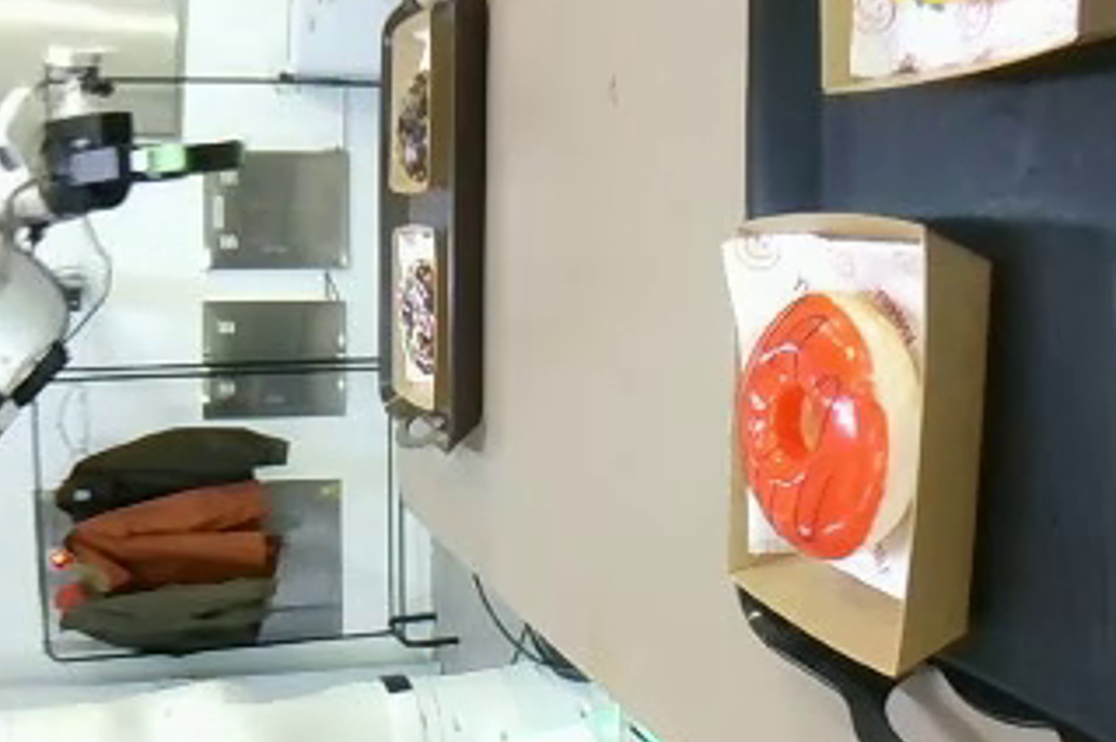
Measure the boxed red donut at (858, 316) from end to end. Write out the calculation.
True span ~ 15.1 cm
Endpoints: (857, 218), (857, 659)
Apparent span = 659 - 218 = 441 px
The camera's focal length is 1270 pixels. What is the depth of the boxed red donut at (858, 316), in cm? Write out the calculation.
Depth = focal length * true span / apparent span = 1270 * 15.1 / 441 = 43.5 cm
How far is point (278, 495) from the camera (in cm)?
436.6
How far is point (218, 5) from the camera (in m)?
4.155
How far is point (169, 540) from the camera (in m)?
4.012
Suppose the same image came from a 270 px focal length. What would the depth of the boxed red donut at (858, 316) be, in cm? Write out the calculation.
Depth = focal length * true span / apparent span = 270 * 15.1 / 441 = 9.2 cm
